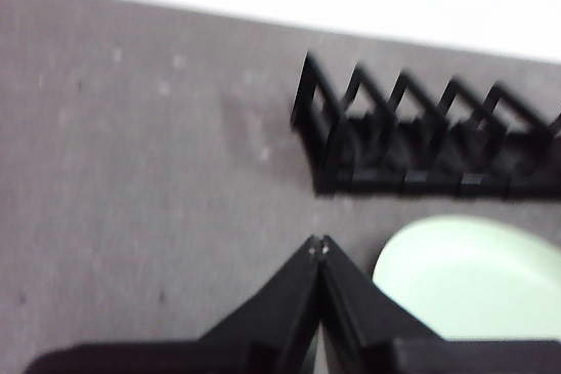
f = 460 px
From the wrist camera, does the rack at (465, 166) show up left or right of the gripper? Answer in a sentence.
With respect to the fingers, the rack at (465, 166) is located on the right.
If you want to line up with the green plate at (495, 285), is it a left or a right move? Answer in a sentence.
Compared with the jaws, the green plate at (495, 285) is off to the right.
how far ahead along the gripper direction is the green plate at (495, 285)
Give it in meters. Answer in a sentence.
Ignoring sideways offset, the green plate at (495, 285) is ahead of the fingertips along the tool axis by 0.182 meters.
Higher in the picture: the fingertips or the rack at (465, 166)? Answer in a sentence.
In the picture, the rack at (465, 166) appears higher than the fingertips.
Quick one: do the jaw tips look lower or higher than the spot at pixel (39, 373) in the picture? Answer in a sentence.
The jaw tips are higher in the picture.
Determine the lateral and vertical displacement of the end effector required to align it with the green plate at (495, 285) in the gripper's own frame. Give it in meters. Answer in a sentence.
It's 0.134 meters right and 0.142 meters down in the gripper's frame.
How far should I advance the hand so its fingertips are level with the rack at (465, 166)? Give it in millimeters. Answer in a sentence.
Looking down the gripper's axis, the fingertips are behind the rack at (465, 166) by 296 millimeters.
